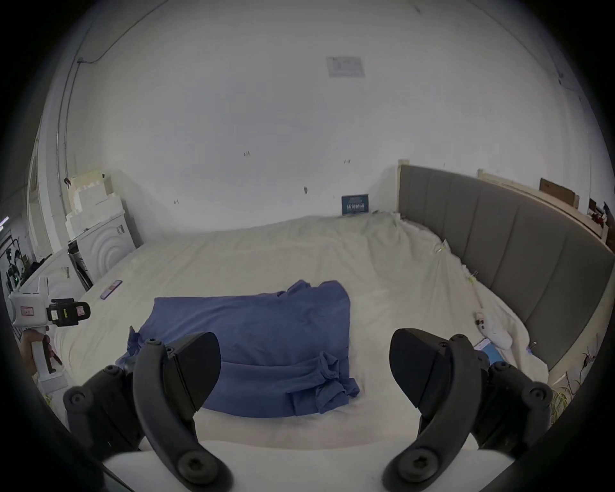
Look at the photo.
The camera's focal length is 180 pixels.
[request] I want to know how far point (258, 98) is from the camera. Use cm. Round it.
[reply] 84 centimetres.
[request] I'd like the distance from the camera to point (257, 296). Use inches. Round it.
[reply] 20 inches.
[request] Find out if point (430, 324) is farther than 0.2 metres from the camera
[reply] Yes.
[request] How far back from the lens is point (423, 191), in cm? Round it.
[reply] 72 centimetres.
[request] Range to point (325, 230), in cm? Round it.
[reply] 91 centimetres.
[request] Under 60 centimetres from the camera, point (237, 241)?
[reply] No.
